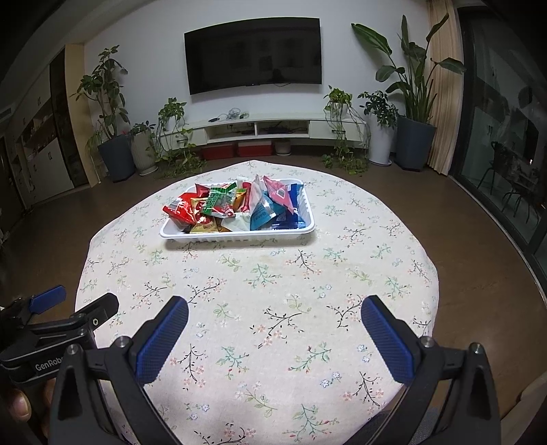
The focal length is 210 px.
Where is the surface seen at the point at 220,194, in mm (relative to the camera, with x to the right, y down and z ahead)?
(-104, -84, 392)

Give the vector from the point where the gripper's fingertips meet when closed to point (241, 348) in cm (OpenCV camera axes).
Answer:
(-3.9, 9.2, 8.7)

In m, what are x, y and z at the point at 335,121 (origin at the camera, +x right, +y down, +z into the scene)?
(0.553, -1.055, 1.636)

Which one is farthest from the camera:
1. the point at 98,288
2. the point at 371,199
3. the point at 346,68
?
the point at 346,68

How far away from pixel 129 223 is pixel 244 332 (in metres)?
0.42

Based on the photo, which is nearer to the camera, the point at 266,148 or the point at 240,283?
the point at 240,283

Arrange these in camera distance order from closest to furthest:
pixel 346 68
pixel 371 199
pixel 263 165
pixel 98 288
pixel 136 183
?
pixel 98 288 < pixel 371 199 < pixel 263 165 < pixel 346 68 < pixel 136 183

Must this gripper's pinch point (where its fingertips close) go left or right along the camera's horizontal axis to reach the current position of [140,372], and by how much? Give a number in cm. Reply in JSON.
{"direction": "left", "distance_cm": 5.1}

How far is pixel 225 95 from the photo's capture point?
175.1cm

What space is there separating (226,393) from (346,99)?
2.07m

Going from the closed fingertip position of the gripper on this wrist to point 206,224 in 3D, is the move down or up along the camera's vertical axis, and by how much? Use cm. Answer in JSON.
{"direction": "up", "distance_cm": 6.0}

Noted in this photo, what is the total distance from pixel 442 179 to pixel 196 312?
2.58 metres

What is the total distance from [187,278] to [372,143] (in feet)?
6.82

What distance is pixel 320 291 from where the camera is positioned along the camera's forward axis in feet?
0.90

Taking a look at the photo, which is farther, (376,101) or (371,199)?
(376,101)

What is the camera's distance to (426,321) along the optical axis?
0.22 metres

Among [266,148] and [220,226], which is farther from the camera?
[266,148]

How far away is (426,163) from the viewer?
6.374 feet

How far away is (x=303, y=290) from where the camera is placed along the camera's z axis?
0.915 feet

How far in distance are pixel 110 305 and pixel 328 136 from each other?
2010 mm

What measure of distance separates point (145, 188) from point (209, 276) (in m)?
1.92

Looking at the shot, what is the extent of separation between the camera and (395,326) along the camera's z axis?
0.08 meters

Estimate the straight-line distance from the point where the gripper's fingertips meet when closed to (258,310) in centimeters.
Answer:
14.1

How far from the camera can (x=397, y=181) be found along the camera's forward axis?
1616mm

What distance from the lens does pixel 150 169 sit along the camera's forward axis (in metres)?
1.98

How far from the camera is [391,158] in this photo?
79.28 inches

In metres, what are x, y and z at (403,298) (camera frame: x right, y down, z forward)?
(0.185, 0.087, 0.251)
